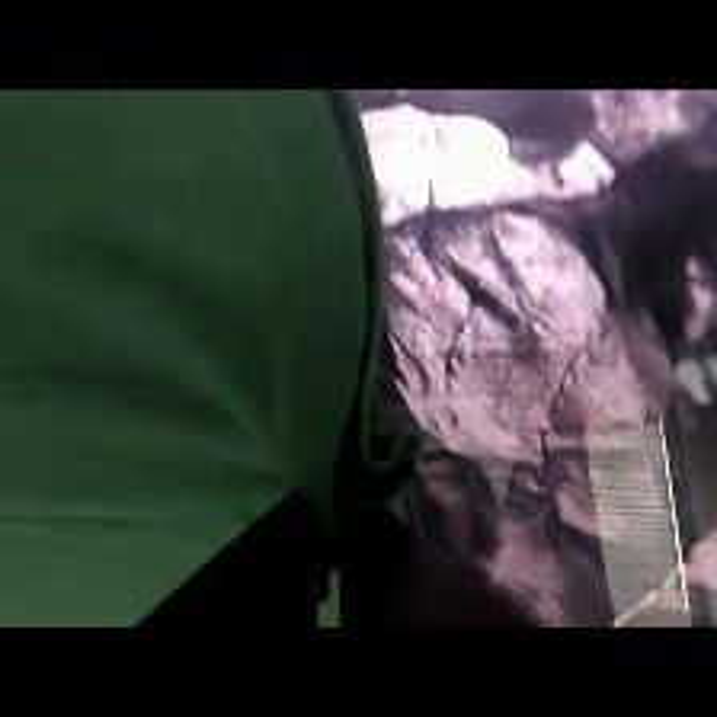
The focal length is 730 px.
The camera sees pixel column 616, row 459 at a depth of 8.0 inches.
Looking through the camera, pixel column 523, row 270 is about 6.9 inches away.
In the real scene, pixel column 609, row 235 and pixel column 388, row 251 are separated by 2.0 inches, point to point.
The actual distance between pixel column 558, row 161 and pixel column 577, row 235 is close to 0.7 inches.
Looking through the camera, pixel column 660, row 209 is about 6.3 inches away.
